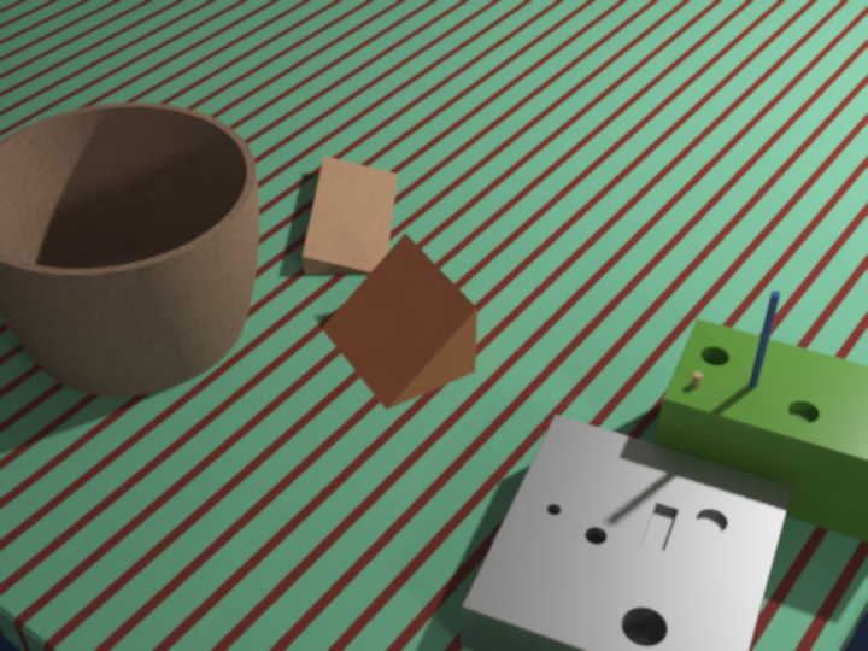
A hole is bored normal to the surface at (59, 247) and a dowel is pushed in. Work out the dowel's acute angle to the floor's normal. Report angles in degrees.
76°
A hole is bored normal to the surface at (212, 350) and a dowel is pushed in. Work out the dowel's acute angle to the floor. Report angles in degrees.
15°
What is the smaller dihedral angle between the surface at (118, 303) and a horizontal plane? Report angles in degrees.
87°
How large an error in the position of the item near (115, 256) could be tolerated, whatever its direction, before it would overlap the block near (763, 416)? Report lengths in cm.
23.1 centimetres
